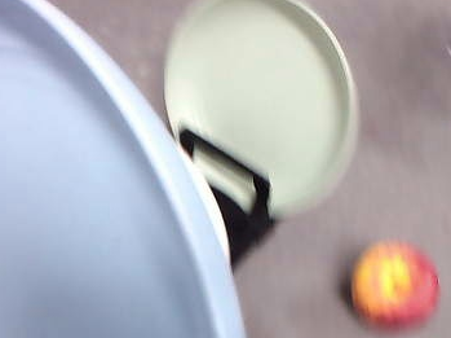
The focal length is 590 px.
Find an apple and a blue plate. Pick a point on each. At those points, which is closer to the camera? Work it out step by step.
Apple: at (396, 284), depth ≈ 47.8 cm
Blue plate: at (3, 242), depth ≈ 16.9 cm
Comparison: 16.9 < 47.8
Answer: blue plate
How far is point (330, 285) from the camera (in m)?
0.545
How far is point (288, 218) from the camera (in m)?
0.580
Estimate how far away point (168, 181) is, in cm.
11.4
